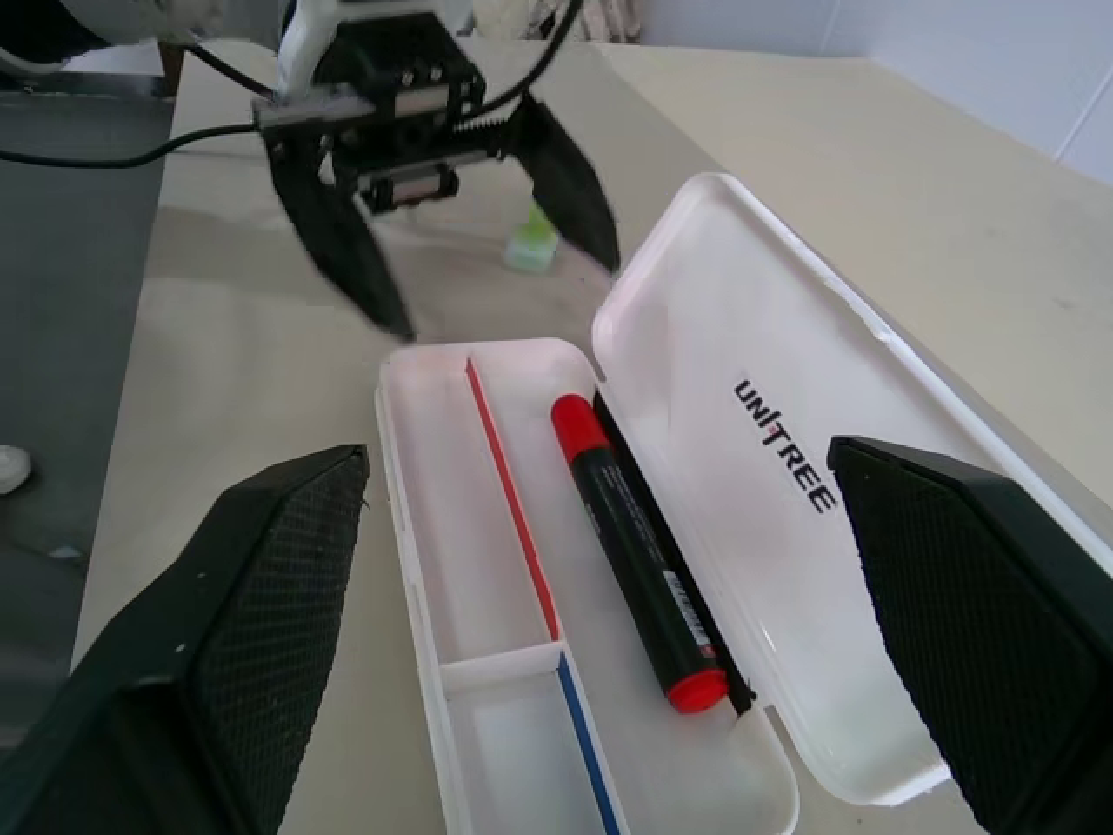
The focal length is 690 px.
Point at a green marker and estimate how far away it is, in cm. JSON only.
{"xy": [531, 244], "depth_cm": 36.5}
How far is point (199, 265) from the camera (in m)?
0.328
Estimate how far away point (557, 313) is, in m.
0.339
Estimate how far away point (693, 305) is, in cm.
24.6
